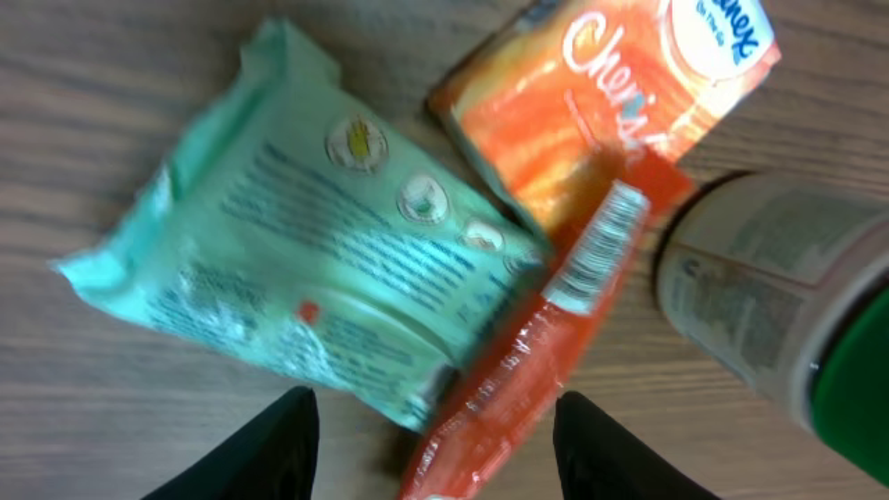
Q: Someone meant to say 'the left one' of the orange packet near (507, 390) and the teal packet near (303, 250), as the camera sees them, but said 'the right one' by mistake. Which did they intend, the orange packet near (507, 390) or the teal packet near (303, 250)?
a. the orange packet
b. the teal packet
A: b. the teal packet
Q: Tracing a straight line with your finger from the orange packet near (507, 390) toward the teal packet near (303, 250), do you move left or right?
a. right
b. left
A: b. left
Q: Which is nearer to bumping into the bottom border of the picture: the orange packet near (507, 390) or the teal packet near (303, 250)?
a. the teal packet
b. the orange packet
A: b. the orange packet
